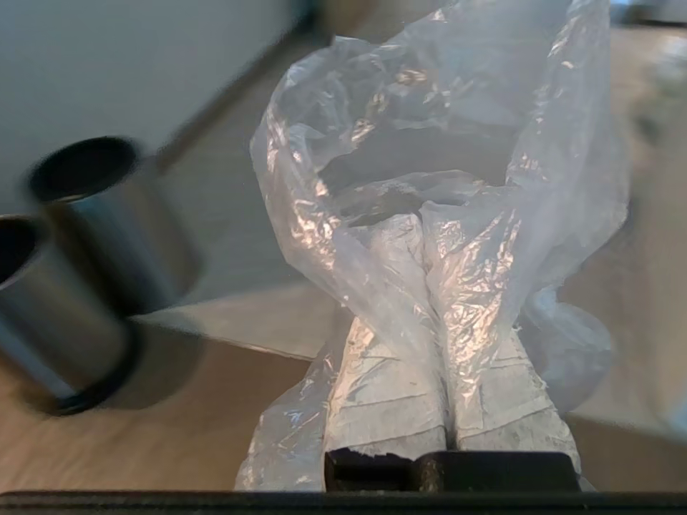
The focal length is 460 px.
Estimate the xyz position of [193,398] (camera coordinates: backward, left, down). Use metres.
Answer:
(-0.874, 0.274, 0.259)

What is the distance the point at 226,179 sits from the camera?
135.5 centimetres

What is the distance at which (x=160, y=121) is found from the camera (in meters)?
1.371

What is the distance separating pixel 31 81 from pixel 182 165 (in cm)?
46.0

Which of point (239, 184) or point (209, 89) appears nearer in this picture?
point (239, 184)

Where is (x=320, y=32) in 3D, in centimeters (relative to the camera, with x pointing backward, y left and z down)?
(-207.1, 10.1, -99.8)

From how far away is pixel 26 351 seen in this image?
2.539 ft

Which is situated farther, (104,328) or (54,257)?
(104,328)

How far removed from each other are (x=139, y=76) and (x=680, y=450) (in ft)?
4.782

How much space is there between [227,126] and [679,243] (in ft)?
4.342

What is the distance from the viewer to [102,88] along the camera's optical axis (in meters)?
1.174

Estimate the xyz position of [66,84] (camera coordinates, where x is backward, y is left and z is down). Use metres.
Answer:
(-1.084, 0.616, -0.387)

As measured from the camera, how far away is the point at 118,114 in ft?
4.045

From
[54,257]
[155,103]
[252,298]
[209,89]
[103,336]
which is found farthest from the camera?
[209,89]

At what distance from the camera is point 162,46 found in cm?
133.4

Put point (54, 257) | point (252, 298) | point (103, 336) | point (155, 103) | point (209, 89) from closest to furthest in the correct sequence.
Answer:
point (54, 257) → point (103, 336) → point (252, 298) → point (155, 103) → point (209, 89)

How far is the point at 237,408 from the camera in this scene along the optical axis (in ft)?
2.778

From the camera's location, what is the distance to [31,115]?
1022 mm

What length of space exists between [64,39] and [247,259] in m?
0.618

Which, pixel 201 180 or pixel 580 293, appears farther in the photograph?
pixel 201 180

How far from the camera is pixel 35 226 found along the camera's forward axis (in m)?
0.800

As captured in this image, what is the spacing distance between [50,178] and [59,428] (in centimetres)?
46.4

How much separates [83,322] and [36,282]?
0.121m
